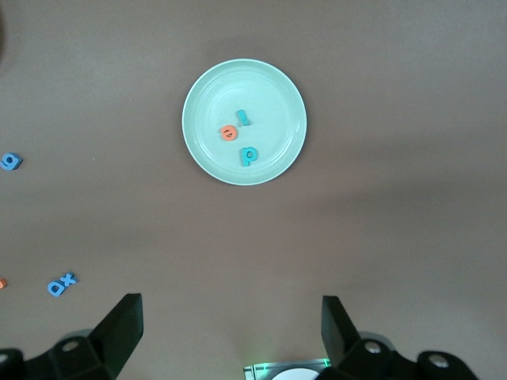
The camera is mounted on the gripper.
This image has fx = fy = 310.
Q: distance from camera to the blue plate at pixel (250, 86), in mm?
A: Approximately 491 millimeters.
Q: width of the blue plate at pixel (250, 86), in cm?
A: It's about 19.7 centimeters across.
